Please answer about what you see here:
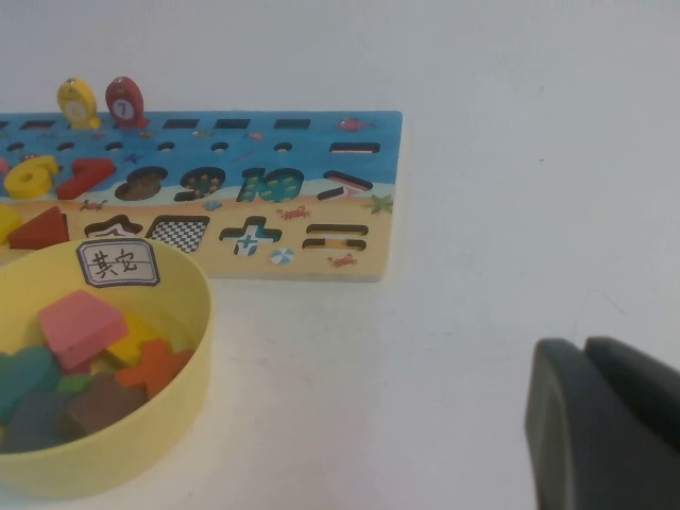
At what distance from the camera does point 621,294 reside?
1.020ft

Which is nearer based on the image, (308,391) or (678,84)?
(308,391)

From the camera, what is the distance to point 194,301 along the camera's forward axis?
29.3 centimetres

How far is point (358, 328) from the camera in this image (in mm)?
312

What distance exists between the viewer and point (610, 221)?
1.163 ft

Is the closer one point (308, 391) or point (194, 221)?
point (308, 391)

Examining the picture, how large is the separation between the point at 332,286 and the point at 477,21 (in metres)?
0.369

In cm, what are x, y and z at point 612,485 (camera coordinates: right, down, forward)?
(3.0, 2.3, 6.8)

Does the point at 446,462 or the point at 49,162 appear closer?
the point at 446,462

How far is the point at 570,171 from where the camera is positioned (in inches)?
15.52

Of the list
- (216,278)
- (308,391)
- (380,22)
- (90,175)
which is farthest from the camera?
(380,22)

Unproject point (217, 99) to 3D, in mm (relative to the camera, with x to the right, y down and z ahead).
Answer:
(-93, -133, 523)

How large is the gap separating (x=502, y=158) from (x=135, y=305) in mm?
243

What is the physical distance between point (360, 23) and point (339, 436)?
1.514 feet

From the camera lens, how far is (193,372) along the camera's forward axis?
0.246m

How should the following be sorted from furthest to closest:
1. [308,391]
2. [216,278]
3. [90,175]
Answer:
1. [90,175]
2. [216,278]
3. [308,391]

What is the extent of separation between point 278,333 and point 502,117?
0.243 meters

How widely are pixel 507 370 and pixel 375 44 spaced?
1.252 ft

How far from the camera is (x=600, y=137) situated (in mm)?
420

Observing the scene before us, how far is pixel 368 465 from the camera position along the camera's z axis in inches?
10.03

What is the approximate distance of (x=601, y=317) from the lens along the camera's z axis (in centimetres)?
30.1

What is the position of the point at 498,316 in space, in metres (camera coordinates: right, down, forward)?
(0.080, 0.026, 0.309)

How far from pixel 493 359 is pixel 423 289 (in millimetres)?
55
